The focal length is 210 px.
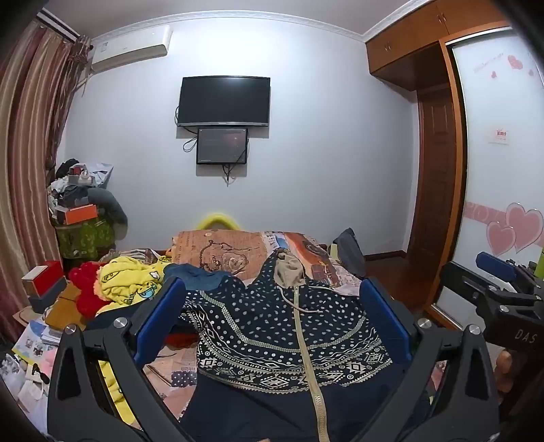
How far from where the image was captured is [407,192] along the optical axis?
2044 mm

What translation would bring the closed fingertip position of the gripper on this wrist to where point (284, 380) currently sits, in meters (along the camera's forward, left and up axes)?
(0.142, -0.019, -0.238)

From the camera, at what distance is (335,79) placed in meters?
1.607

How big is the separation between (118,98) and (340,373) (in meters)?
2.274

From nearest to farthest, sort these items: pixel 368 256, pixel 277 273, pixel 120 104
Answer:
pixel 277 273
pixel 120 104
pixel 368 256

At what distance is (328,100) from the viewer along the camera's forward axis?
1649 mm

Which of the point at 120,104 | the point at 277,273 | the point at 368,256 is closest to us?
the point at 277,273

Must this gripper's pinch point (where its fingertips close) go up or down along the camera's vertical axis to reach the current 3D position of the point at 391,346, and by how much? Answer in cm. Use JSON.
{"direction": "down", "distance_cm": 2.7}

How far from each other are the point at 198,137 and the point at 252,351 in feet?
4.941

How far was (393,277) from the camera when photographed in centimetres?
172.6

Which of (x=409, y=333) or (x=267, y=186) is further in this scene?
(x=267, y=186)

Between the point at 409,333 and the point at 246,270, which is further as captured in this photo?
the point at 246,270

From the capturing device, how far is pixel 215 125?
4.869ft

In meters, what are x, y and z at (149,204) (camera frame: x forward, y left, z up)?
(1.561, 1.065, 0.125)

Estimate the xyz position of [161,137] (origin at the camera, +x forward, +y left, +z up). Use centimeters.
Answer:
(145.8, 92.5, 67.2)

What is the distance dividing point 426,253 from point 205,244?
217.6 cm

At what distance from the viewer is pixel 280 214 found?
1811 mm

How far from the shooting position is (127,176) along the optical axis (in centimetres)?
146.3

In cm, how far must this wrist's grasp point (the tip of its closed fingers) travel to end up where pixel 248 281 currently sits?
65.3

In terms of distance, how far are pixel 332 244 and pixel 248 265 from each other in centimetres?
122.1

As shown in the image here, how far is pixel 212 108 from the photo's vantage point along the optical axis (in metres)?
1.426

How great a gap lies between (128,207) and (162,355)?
62.69 inches

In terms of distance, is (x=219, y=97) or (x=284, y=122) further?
(x=284, y=122)

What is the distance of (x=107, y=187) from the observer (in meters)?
1.432

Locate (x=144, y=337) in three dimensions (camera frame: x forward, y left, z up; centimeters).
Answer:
(6.6, 5.5, -5.1)

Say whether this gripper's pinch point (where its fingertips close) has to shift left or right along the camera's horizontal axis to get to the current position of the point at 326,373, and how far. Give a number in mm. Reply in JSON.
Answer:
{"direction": "right", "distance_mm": 92}

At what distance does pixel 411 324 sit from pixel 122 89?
2.228 m
